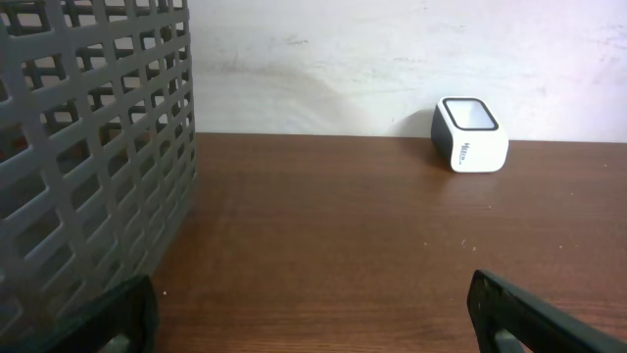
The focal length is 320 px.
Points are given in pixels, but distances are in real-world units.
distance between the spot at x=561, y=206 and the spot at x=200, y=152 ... 55.6 centimeters
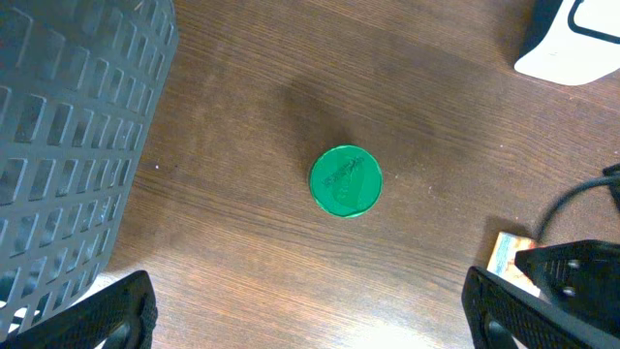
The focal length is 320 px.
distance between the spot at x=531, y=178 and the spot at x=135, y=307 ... 42.9 centimeters
